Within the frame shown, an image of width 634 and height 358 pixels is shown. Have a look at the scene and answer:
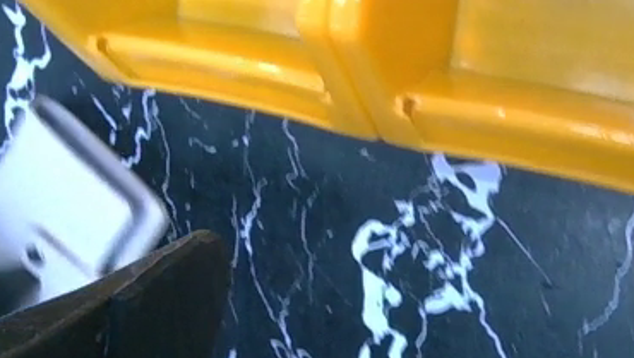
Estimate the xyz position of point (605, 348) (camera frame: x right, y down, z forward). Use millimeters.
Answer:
(108, 64, 265)

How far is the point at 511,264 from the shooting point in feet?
0.907

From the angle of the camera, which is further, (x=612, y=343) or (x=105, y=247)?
(x=105, y=247)

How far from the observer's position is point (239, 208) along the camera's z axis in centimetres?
33.2

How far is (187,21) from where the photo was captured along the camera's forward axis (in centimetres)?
31.0

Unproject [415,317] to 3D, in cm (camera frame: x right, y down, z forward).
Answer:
(4.1, 5.7, 30.2)

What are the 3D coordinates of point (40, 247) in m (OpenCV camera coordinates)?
(-0.122, 0.031, 0.366)

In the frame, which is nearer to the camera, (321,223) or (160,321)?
(160,321)

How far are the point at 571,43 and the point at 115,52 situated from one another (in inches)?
6.46

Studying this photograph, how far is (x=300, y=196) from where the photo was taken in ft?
1.036

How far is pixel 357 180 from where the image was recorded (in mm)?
301

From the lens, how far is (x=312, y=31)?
209 millimetres

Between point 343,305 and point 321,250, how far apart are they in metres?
0.025

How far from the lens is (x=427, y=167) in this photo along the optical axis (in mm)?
285

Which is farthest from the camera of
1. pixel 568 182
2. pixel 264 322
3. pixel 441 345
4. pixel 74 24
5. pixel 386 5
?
pixel 264 322

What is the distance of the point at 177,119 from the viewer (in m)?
0.337

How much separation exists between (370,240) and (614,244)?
3.84 inches

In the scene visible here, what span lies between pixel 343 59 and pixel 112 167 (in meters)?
0.170

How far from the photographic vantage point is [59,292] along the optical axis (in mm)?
363

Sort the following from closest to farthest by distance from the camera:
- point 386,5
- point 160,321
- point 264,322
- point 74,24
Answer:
point 160,321 → point 386,5 → point 74,24 → point 264,322

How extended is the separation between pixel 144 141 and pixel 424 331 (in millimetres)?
149

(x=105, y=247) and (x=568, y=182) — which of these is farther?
(x=105, y=247)

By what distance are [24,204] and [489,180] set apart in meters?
0.215
